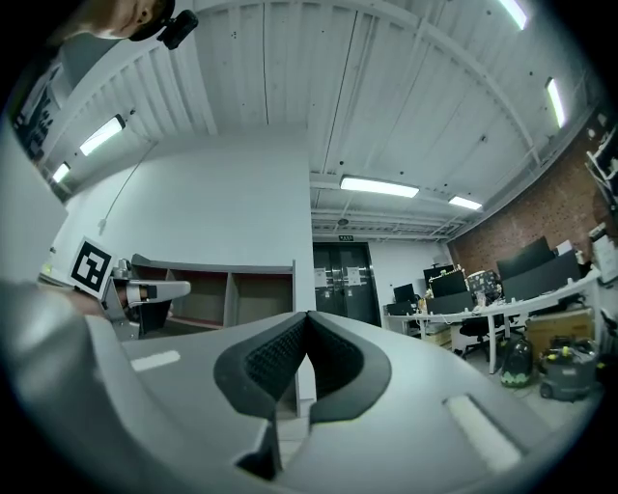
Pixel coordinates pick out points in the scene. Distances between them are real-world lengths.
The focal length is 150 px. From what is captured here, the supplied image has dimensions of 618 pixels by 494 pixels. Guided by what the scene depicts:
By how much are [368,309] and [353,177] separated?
2.874m

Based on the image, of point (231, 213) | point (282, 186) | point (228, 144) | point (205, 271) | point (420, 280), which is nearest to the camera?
point (205, 271)

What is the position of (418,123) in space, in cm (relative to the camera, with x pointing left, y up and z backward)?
(-130.9, 141.7, -121.7)

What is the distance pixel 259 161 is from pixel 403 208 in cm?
292.0

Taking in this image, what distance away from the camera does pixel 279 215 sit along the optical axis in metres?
0.820

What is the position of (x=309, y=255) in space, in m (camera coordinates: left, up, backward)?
(0.000, -0.069, -0.738)

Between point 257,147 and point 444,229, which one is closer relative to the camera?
point 257,147

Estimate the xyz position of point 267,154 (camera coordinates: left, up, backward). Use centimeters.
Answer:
(33.6, 70.3, -105.7)

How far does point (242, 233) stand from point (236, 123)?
1423mm

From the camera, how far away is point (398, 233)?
11.194 ft

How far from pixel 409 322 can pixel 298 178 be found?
12.266ft

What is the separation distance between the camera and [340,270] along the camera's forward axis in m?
3.409

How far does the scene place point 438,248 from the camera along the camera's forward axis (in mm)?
3681

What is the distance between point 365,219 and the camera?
286.1cm

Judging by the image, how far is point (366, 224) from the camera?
129.09 inches

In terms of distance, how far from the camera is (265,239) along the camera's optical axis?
750 mm

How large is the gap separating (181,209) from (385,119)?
213.3cm

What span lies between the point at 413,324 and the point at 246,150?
164.28 inches

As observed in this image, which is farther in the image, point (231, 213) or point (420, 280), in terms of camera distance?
point (420, 280)

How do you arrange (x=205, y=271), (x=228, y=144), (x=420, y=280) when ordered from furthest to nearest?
(x=420, y=280), (x=228, y=144), (x=205, y=271)

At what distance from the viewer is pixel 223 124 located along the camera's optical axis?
4.015ft

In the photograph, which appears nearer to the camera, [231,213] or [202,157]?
[231,213]

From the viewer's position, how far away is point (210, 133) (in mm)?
1132
